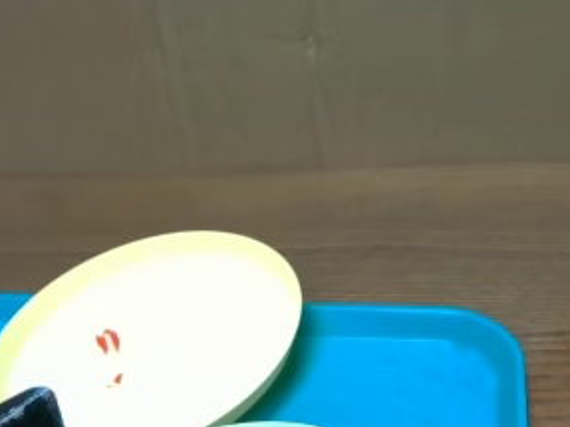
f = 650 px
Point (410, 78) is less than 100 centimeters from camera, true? Yes
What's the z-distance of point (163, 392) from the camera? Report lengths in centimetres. 38.3
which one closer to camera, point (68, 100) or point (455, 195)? point (455, 195)
